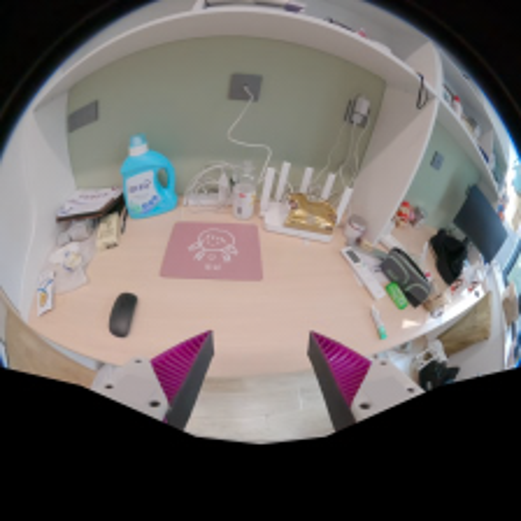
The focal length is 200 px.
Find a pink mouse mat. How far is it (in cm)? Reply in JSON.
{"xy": [212, 252], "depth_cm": 53.4}
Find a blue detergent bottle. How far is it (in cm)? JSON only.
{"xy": [150, 177], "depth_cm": 49.9}
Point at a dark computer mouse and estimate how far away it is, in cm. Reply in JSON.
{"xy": [124, 312], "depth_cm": 35.5}
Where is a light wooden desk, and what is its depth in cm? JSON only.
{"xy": [257, 315], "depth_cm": 43.8}
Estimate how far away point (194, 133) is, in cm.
52.6
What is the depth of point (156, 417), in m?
0.053
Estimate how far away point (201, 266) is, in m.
0.500
